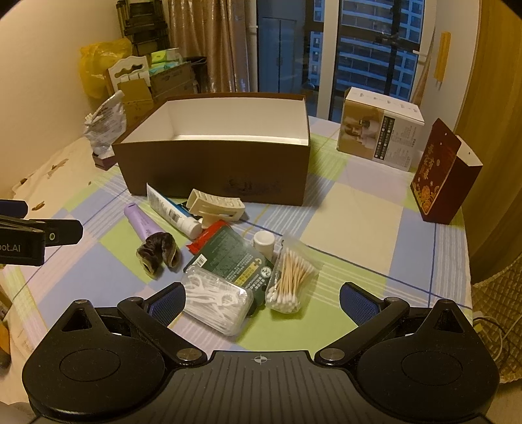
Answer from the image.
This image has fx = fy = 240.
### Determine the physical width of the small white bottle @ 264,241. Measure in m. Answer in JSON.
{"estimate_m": 0.027}

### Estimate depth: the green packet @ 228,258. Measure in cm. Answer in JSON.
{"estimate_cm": 30.9}

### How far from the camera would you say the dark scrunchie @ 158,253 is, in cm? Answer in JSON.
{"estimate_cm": 31.9}

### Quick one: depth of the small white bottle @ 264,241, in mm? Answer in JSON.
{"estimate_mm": 302}

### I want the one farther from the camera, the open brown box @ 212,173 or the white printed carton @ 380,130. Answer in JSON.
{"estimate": "white printed carton"}

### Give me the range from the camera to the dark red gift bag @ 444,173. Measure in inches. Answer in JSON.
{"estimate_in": 12.3}

